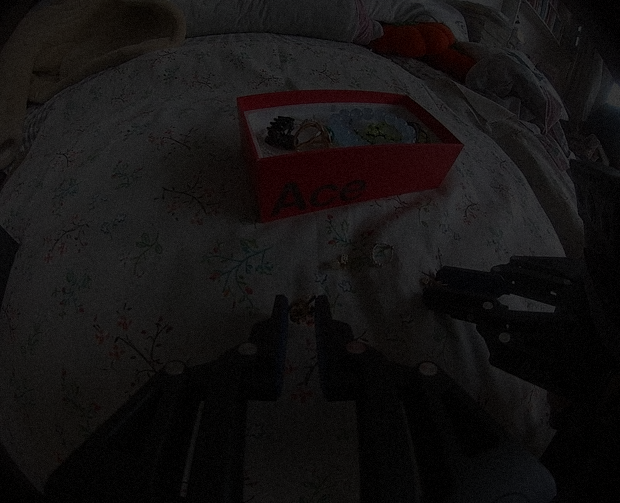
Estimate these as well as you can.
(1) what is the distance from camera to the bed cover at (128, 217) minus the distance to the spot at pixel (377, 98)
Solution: -5.4 cm.
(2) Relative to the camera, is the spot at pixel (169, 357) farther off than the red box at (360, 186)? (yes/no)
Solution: No.
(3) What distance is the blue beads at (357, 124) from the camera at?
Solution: 18.3 cm.
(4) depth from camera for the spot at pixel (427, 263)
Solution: 16.0 cm.
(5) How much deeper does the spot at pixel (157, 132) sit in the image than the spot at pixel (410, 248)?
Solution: 4.2 cm.
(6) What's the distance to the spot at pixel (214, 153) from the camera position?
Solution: 19.6 cm.
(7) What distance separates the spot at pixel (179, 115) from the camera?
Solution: 23.0 cm.
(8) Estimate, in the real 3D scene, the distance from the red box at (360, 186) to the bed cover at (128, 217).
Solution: 17.6 cm.
